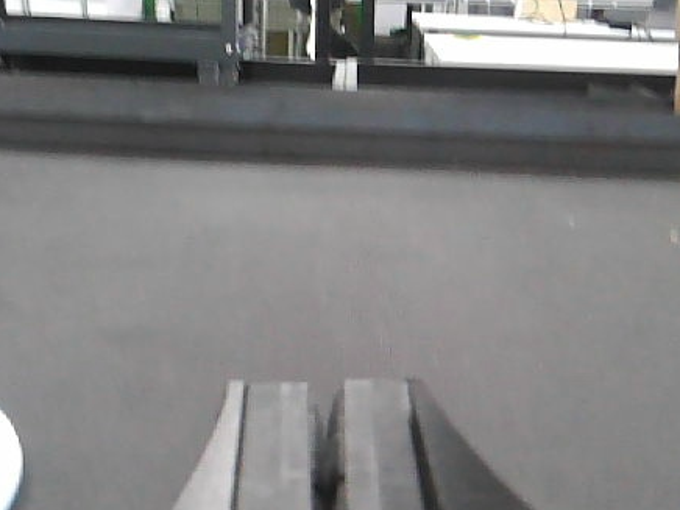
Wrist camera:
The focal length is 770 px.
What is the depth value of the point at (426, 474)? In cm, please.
9.6 cm.

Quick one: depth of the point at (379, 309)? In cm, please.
61.0 cm.

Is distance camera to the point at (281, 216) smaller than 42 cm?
No.

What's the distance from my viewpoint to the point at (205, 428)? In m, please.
0.454 m.

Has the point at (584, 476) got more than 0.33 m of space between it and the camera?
Yes.

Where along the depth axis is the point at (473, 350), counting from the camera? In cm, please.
55.6 cm.

